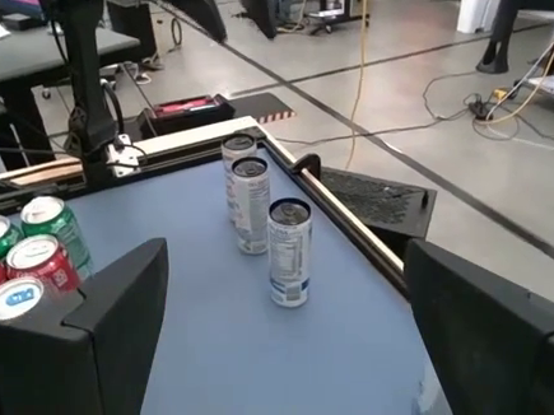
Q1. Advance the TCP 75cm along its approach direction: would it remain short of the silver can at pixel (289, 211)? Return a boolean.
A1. False

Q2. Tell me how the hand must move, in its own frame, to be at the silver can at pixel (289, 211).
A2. 3.3cm right / 15.9cm down / 38.3cm forward

